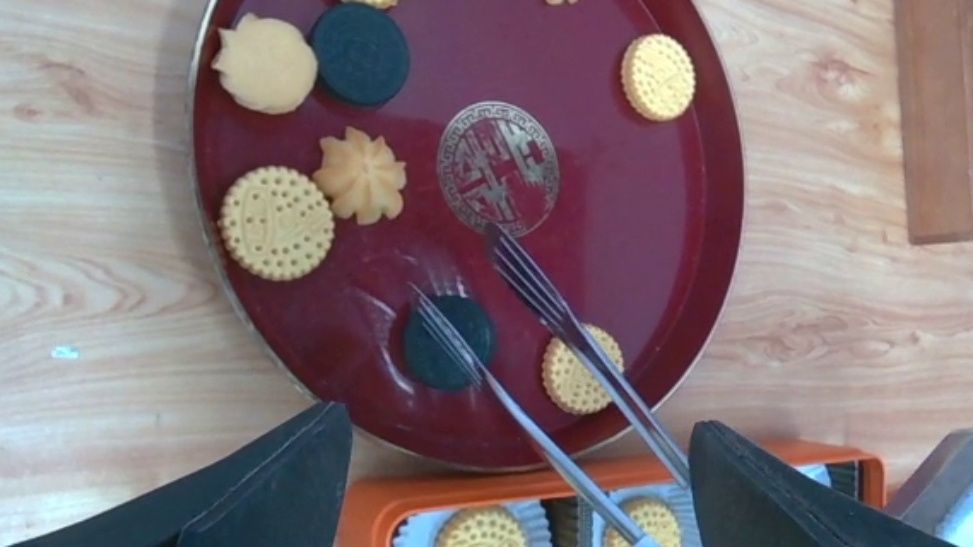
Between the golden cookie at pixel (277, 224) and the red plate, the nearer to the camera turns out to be the golden cookie.
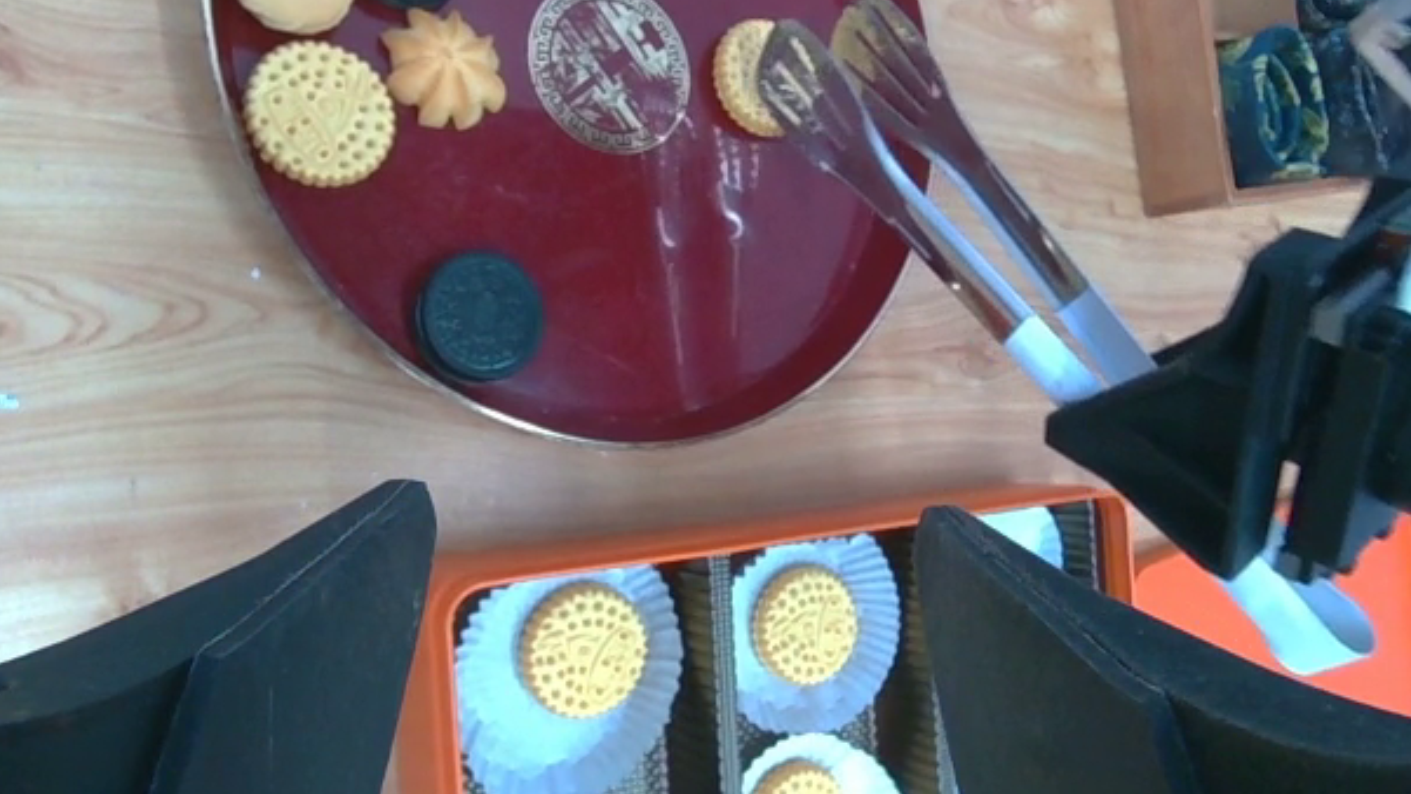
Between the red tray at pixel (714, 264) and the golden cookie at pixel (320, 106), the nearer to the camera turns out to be the golden cookie.
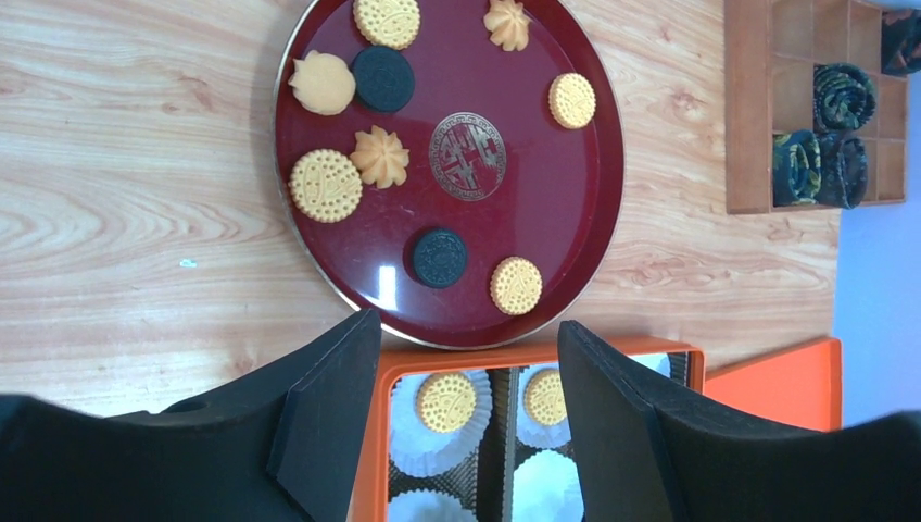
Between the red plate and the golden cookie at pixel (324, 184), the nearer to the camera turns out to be the golden cookie.
